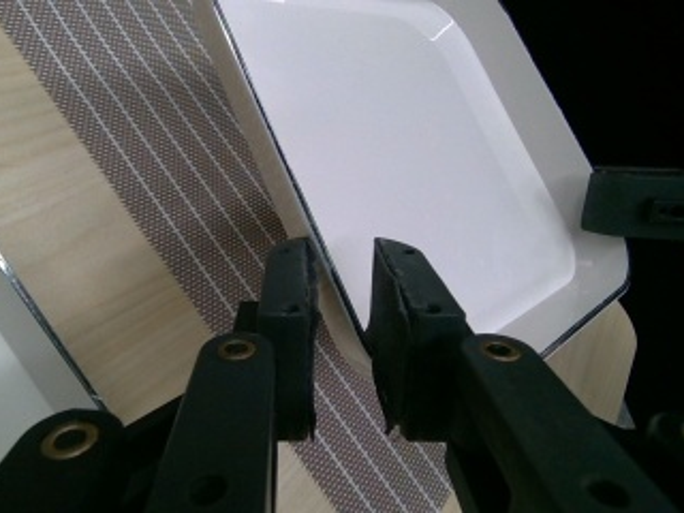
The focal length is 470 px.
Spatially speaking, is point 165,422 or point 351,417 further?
point 351,417

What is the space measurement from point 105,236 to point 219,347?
0.125m

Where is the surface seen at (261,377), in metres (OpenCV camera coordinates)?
(-0.011, 0.017, 0.063)

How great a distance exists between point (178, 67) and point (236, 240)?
0.098 metres

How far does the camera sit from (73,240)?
0.162m

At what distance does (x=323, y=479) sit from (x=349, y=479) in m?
0.012

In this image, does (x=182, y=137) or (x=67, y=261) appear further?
(x=182, y=137)

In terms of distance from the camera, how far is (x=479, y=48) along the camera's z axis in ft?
0.705

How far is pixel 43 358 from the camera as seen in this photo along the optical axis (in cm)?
12.4

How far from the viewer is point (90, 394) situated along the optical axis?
0.400ft

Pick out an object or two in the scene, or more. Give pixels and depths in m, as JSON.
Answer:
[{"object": "tray", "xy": [407, 150], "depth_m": 0.181}]

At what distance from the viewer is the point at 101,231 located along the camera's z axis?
0.169 meters

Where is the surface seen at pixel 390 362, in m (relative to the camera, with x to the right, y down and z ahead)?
(0.009, 0.019, 0.086)

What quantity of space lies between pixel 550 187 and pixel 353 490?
152mm

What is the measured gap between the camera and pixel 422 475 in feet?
0.675

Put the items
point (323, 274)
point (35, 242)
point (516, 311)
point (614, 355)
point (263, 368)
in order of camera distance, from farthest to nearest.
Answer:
1. point (614, 355)
2. point (516, 311)
3. point (35, 242)
4. point (323, 274)
5. point (263, 368)

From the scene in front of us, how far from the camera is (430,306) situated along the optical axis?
0.078 m

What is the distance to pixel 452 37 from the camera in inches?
8.47
